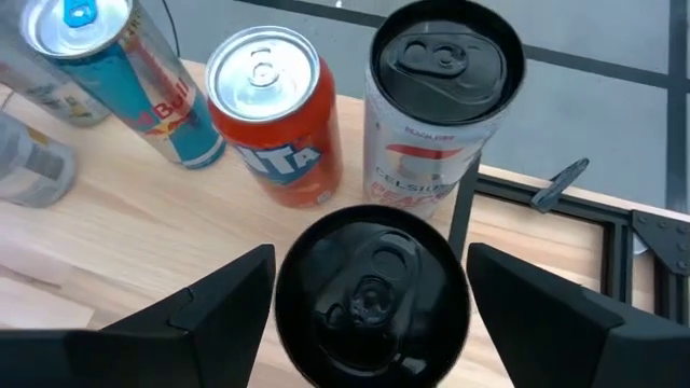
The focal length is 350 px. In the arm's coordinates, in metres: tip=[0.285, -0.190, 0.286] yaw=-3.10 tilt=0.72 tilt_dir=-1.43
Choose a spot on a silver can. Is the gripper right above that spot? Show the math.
Silver can: pixel (37, 160)
Where the gripper would land: (375, 255)
Offset right in the picture ≈ -0.238 m
Offset up in the picture ≈ 0.089 m
Picture right, in the arm's axes = (cos(yaw), sin(yaw)) = (cos(-3.10), sin(-3.10)) = (-0.999, -0.042)
Picture up, in the arm's axes = (-sin(yaw), cos(yaw)) = (0.042, -0.999)
Move = offset right × picture right + offset up × picture up = -0.238 × (-0.999, -0.042) + 0.089 × (0.042, -0.999) = (0.241, -0.079) m
New position = tip + move = (0.285, -0.190) + (0.241, -0.079) = (0.526, -0.269) m
Distance to move = √(0.241² + (-0.079)²) = 0.254 m
Lined up (within 0.02 m)? 0.254 ≥ 0.02, so no
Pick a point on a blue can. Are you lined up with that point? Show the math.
Blue can: pixel (99, 38)
Where the gripper would land: (375, 255)
Offset right in the picture ≈ -0.126 m
Offset up in the picture ≈ 0.104 m
Picture right, in the arm's axes = (cos(yaw), sin(yaw)) = (cos(-3.10), sin(-3.10)) = (-0.999, -0.042)
Picture up, in the arm's axes = (-sin(yaw), cos(yaw)) = (0.042, -0.999)
Move = offset right × picture right + offset up × picture up = -0.126 × (-0.999, -0.042) + 0.104 × (0.042, -0.999) = (0.130, -0.099) m
New position = tip + move = (0.285, -0.190) + (0.130, -0.099) = (0.415, -0.289) m
Distance to move = √(0.130² + (-0.099)²) = 0.163 m
Lined up (within 0.02 m)? 0.163 ≥ 0.02, so no
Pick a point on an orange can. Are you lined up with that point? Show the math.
Orange can: pixel (270, 77)
Where the gripper would land: (375, 255)
Offset right in the picture ≈ -0.046 m
Offset up in the picture ≈ 0.088 m
Picture right, in the arm's axes = (cos(yaw), sin(yaw)) = (cos(-3.10), sin(-3.10)) = (-0.999, -0.042)
Picture up, in the arm's axes = (-sin(yaw), cos(yaw)) = (0.042, -0.999)
Move = offset right × picture right + offset up × picture up = -0.046 × (-0.999, -0.042) + 0.088 × (0.042, -0.999) = (0.050, -0.086) m
New position = tip + move = (0.285, -0.190) + (0.050, -0.086) = (0.335, -0.276) m
Distance to move = √(0.050² + (-0.086)²) = 0.099 m
Lined up (within 0.02 m)? 0.099 ≥ 0.02, so no
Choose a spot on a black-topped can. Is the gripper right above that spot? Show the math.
Black-topped can: pixel (446, 58)
Where the gripper would land: (375, 255)
Offset right in the picture ≈ 0.027 m
Offset up in the picture ≈ 0.068 m
Picture right, in the arm's axes = (cos(yaw), sin(yaw)) = (cos(-3.10), sin(-3.10)) = (-0.999, -0.042)
Picture up, in the arm's axes = (-sin(yaw), cos(yaw)) = (0.042, -0.999)
Move = offset right × picture right + offset up × picture up = 0.027 × (-0.999, -0.042) + 0.068 × (0.042, -0.999) = (-0.024, -0.069) m
New position = tip + move = (0.285, -0.190) + (-0.024, -0.069) = (0.261, -0.259) m
Distance to move = √((-0.024)² + (-0.069)²) = 0.073 m
Lined up (within 0.02 m)? 0.073 ≥ 0.02, so no
